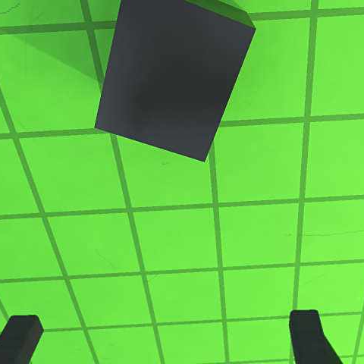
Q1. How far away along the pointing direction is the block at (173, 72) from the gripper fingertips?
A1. Still 77 millimeters.

